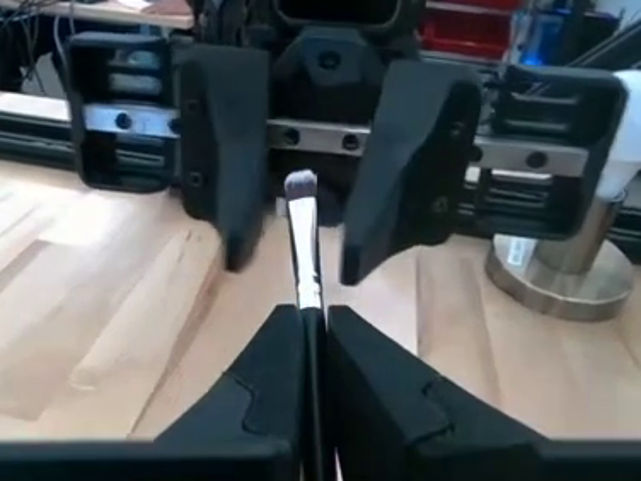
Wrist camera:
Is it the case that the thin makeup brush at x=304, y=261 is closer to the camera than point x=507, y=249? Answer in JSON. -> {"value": true}
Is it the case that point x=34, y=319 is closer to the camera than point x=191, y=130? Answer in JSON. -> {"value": false}
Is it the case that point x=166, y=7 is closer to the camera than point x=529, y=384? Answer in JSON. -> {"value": false}
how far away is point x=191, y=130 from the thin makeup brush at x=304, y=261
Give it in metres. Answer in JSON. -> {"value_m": 0.079}
